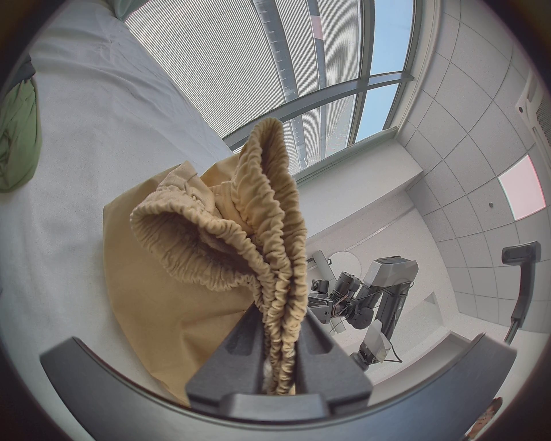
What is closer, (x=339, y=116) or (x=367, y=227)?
(x=339, y=116)

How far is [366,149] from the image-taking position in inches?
80.69

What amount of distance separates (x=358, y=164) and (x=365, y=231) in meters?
1.227

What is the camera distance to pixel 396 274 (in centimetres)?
31.1

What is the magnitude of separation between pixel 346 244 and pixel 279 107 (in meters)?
2.393

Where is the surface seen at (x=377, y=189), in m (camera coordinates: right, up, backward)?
(1.534, 0.469, -1.938)

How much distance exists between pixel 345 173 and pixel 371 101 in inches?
43.61

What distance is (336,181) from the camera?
6.835 ft

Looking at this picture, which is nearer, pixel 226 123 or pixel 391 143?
pixel 226 123

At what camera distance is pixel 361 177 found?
2011 mm

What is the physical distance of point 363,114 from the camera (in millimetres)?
1612

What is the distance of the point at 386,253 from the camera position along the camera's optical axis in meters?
2.346

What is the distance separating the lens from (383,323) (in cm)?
33.0

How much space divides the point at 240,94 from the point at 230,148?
1.587ft

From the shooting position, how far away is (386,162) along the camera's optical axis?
1962mm

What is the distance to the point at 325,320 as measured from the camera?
9.88 inches

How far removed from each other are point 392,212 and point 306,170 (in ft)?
6.443

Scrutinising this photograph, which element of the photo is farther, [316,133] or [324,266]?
[324,266]

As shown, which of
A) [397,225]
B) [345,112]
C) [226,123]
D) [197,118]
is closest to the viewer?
[197,118]

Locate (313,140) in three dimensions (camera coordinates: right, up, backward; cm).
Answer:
(49.4, 103.5, -175.3)

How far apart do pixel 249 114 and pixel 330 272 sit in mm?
2354

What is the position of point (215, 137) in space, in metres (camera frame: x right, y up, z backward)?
(-0.415, 0.584, -0.920)

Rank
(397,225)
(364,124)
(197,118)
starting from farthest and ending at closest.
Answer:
1. (397,225)
2. (364,124)
3. (197,118)
